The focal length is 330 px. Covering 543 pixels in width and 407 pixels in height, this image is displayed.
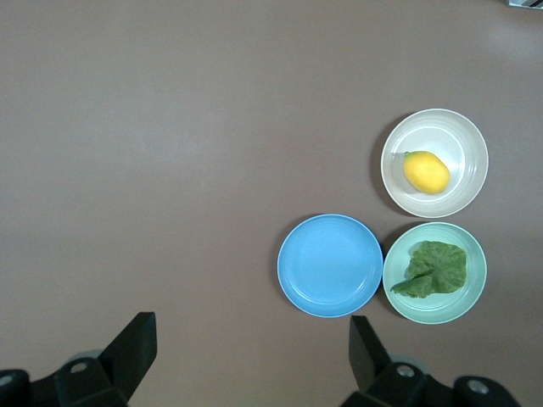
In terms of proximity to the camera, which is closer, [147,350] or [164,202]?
[147,350]

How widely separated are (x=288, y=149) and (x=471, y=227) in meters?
0.385

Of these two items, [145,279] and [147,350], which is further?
[145,279]

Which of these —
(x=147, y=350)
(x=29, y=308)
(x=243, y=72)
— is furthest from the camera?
(x=29, y=308)

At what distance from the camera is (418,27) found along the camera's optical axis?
0.595m

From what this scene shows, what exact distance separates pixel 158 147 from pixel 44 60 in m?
0.256

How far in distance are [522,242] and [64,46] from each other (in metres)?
0.938

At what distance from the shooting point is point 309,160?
2.026 feet

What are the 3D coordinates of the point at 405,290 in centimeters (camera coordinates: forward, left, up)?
(62.5, -25.2, -15.9)

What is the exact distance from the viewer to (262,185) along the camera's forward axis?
621mm

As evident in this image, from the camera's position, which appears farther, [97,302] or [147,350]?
[97,302]

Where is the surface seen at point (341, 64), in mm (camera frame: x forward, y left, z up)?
(601, -123, 261)

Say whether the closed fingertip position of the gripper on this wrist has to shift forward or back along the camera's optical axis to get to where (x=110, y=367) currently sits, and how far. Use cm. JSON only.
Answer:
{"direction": "back", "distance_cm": 5.1}

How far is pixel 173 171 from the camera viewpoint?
0.617 meters

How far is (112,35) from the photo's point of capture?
592 mm

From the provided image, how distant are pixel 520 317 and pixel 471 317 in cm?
9.8

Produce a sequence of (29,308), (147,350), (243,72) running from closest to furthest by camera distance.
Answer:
(147,350) → (243,72) → (29,308)

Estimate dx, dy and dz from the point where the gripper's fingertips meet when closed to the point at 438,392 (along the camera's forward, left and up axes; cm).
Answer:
(-6.2, -6.2, 0.4)

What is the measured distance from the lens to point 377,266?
0.620 metres

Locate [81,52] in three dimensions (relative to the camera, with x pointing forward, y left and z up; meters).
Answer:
(0.595, 0.353, 0.282)

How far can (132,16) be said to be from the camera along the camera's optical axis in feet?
1.933

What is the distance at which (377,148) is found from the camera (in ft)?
2.024

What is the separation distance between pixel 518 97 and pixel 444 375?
56.0 cm

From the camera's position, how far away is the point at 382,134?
0.614 metres

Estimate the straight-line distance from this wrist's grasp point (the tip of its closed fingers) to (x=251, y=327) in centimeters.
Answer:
51.6

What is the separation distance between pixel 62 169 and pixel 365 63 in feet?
1.965

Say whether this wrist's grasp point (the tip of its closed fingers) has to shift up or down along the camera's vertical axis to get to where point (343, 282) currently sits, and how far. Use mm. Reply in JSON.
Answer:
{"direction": "down", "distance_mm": 83}
